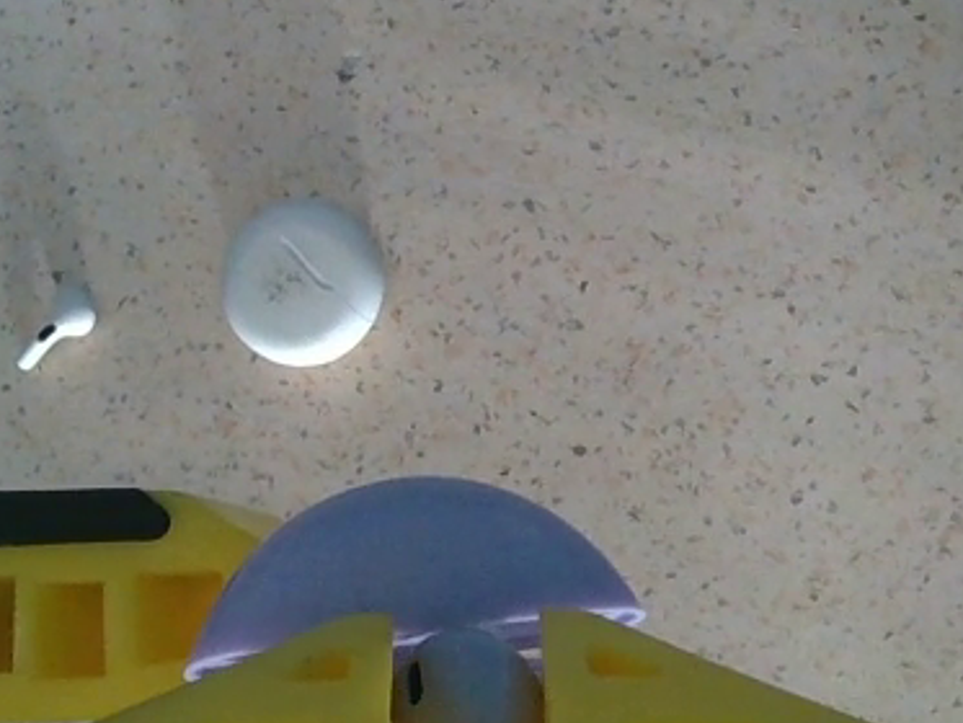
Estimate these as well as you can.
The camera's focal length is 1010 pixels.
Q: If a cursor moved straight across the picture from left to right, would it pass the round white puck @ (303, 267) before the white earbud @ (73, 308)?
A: no
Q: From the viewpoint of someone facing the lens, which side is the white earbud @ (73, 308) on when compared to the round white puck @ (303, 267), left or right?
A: right
